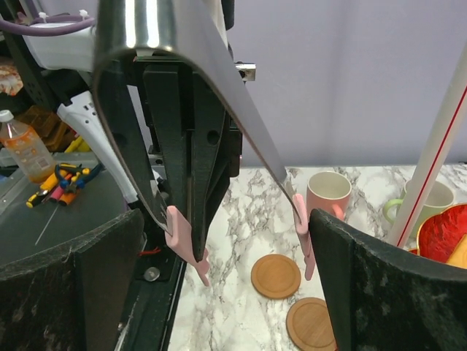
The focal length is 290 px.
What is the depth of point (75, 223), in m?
0.672
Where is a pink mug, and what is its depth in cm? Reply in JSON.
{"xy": [330, 189], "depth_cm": 59.5}
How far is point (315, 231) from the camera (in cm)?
13.7
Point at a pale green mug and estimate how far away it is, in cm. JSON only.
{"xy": [440, 199], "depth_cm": 52.4}
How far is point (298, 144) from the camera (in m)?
0.768
